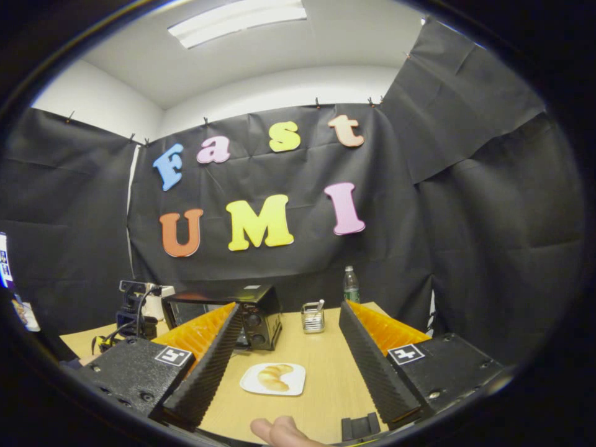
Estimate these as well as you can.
- how far away is the table at (323, 372) from the camera in this shot
Reply in plain English.
- The table at (323, 372) sits about 346 millimetres away.
- How far is the bottle at (350, 286) from the spot at (259, 130)? Reply in plain English.
- Estimated: 1165 millimetres.
- Find the depth of the oven at (255, 311). Reply in plain English.
- 472 millimetres from the camera.
- Is it the spot at (372, 198) or the bottle at (350, 286) that's farther from the camera? Reply in plain English.
- The spot at (372, 198) is deeper.
- The spot at (380, 292) — depth? Reply in plain English.
- It's about 912 millimetres away.
- Find which of the spot at (186, 90) and the spot at (259, 130) lies farther from the camera. Reply in plain English.
- The spot at (186, 90) is more distant.
